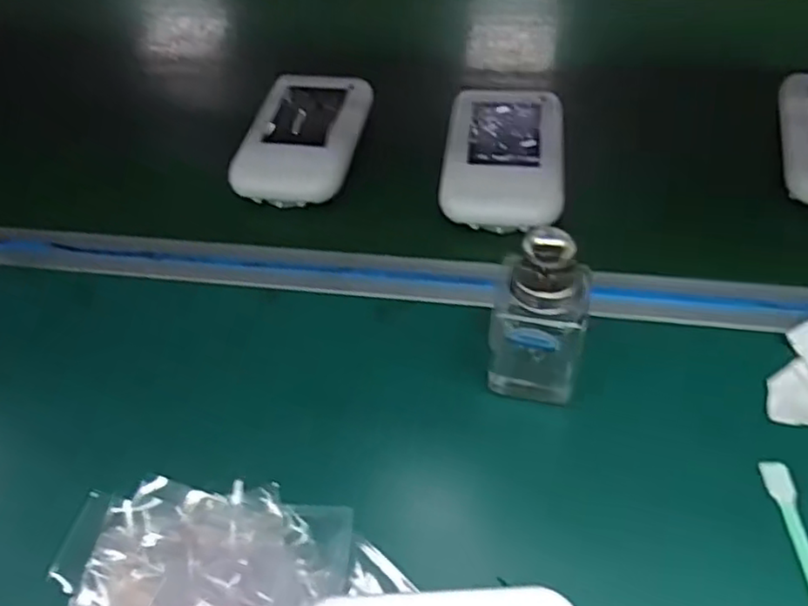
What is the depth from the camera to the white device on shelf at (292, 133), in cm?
60.4
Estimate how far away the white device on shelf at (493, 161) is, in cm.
56.5
